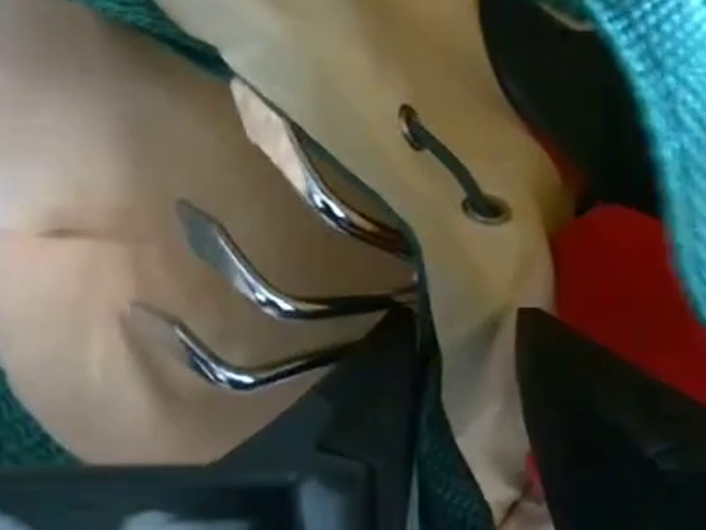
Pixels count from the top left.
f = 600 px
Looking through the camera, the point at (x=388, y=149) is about 10 cm away.
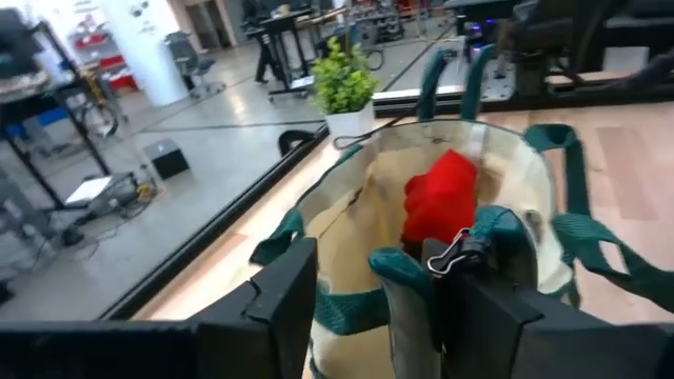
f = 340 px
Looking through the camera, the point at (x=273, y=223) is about 46 cm away.
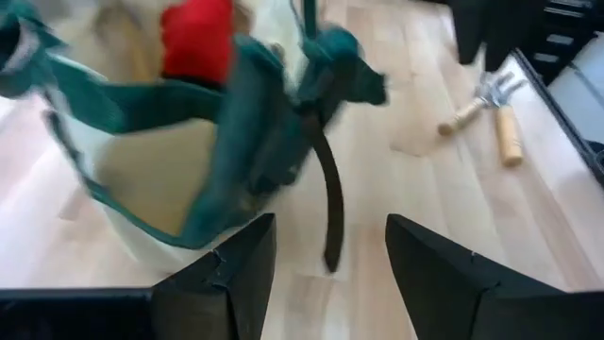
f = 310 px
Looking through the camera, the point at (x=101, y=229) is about 21 cm away.
